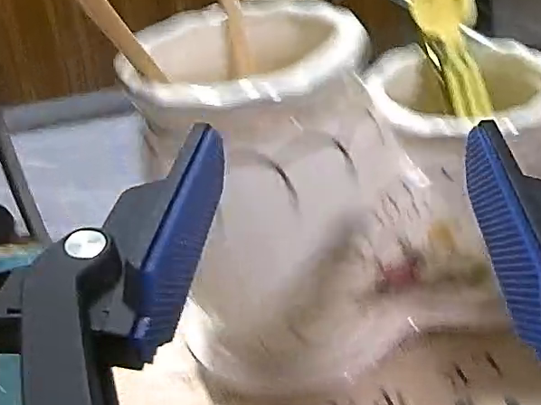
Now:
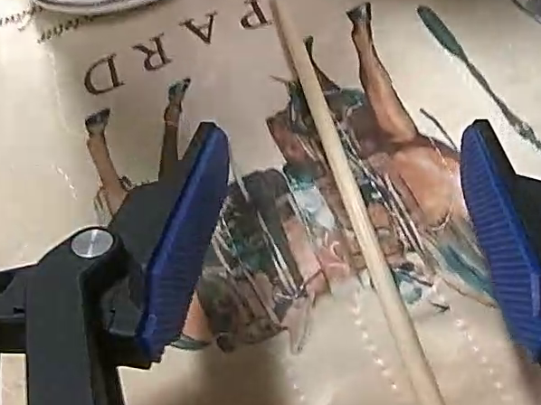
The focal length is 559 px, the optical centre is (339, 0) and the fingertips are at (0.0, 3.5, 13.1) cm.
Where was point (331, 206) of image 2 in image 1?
out of view
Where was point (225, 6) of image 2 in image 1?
[364, 395]
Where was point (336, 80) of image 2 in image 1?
out of view
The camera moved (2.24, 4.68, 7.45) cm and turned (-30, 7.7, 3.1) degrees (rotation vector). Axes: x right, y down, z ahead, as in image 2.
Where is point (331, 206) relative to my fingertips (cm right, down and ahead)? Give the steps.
Match in image 1: out of view, so can't triangulate
Depth by eye ≈ 12.6 cm
Right of the camera ≈ -0.2 cm
Down from the camera ≈ 4.9 cm
Offset = (right, down, depth) − fingertips = (-0.2, 4.9, 12.6) − (0.0, 3.5, 13.1) = (-0.2, 1.4, -0.5) cm
Would closing now pinch that exact spot? maybe
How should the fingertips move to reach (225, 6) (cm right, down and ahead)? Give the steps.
Match in image 1: (364, 395)
Lens distortion: too large to triangulate
Depth by eye ≈ 17.6 cm
Right of the camera = (x − centre x) × depth ÷ focal length = (225 − 339) × 17.6 ÷ 559 = -3.6 cm
Down from the camera = (y − centre y) × depth ÷ focal length = (6 − 0) × 17.6 ÷ 559 = 0.2 cm
Offset = (right, down, depth) − fingertips = (-3.6, 0.2, 17.6) − (0.0, 3.5, 13.1) = (-3.6, -3.3, 4.5) cm
Would closing now pinch that exact spot? no
